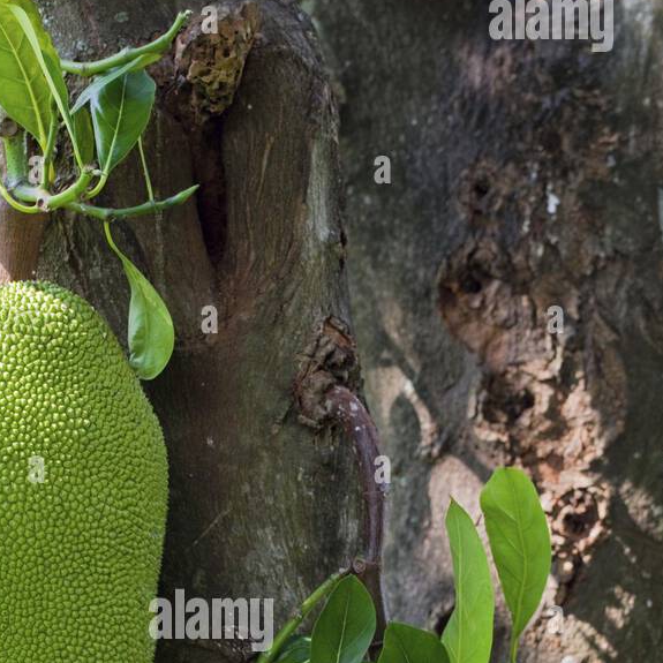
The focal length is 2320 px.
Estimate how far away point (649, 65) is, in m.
1.94
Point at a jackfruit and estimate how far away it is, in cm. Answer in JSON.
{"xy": [6, 554], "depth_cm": 142.7}
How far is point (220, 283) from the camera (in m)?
1.64
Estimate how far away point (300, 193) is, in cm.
163.0
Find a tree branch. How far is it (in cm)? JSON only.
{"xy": [371, 494], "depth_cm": 158.4}
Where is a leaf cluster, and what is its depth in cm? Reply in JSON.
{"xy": [28, 98], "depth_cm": 151.2}
